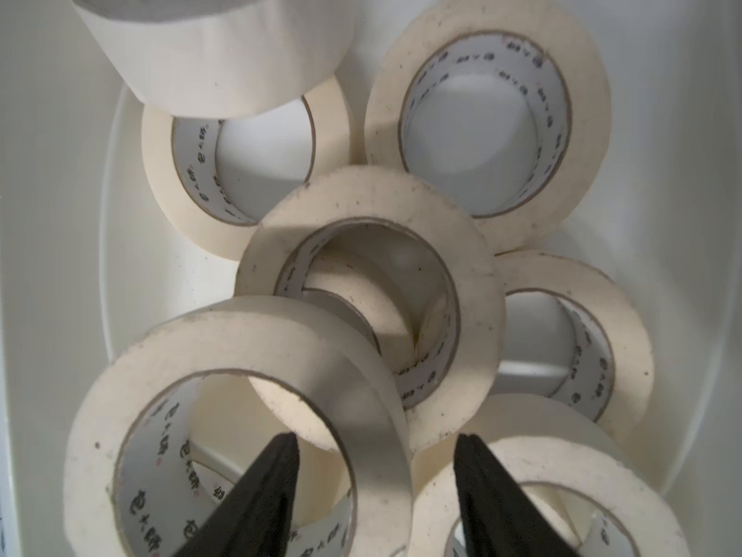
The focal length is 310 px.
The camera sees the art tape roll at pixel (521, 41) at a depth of 15.1 centimeters.
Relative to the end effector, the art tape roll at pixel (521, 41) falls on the right.
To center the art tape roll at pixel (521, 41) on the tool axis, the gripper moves 6.6 centimeters to the right and 11.5 centimeters up.
